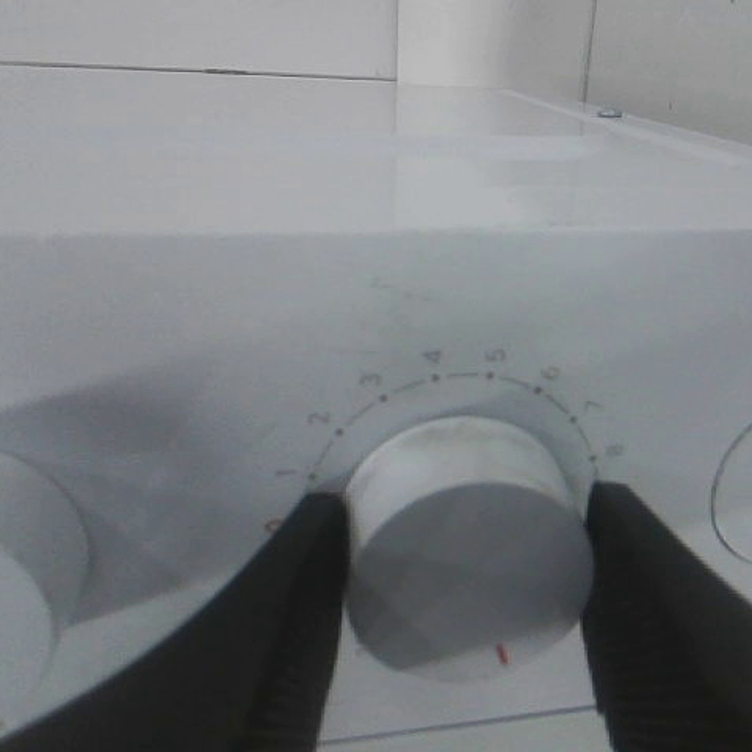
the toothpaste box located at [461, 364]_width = Not in view
the numbered dial located at [461, 588] real width = 1.3 inches
